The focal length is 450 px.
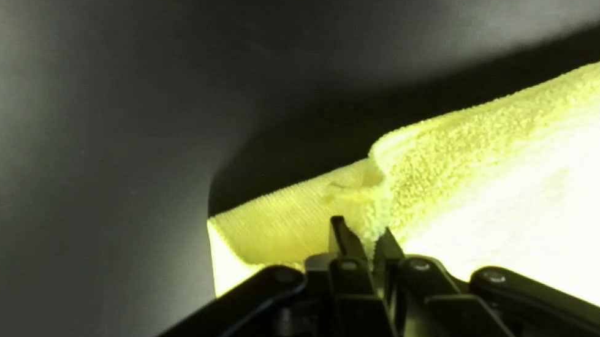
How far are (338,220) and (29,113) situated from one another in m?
0.143

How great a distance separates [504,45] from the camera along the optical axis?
0.205 m

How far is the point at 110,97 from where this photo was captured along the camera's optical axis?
0.637ft

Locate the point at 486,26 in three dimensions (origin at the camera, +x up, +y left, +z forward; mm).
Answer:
(61, -80, 201)

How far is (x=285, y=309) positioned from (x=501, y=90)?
0.155 metres

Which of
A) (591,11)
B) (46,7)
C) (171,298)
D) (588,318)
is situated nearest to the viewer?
(588,318)

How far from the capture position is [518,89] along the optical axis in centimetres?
21.3

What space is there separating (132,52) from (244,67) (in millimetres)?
47

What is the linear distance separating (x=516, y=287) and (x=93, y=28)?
6.99 inches

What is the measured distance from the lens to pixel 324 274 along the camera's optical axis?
130 mm

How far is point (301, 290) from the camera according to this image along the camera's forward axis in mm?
119

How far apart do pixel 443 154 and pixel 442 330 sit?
0.094m

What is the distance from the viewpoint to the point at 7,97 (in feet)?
0.621

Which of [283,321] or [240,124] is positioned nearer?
[283,321]

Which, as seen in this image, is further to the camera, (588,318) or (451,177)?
(451,177)

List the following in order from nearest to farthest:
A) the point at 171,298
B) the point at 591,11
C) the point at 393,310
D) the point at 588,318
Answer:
the point at 588,318 → the point at 393,310 → the point at 591,11 → the point at 171,298

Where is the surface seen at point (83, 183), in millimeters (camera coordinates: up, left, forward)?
(-7, 103, 209)

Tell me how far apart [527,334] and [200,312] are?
0.272ft

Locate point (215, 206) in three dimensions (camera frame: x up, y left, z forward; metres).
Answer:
(-0.019, 0.042, 0.220)

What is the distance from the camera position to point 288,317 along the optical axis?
116 mm

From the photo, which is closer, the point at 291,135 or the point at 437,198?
the point at 437,198

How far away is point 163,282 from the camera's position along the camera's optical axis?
237 mm

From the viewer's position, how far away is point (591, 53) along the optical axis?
210 mm
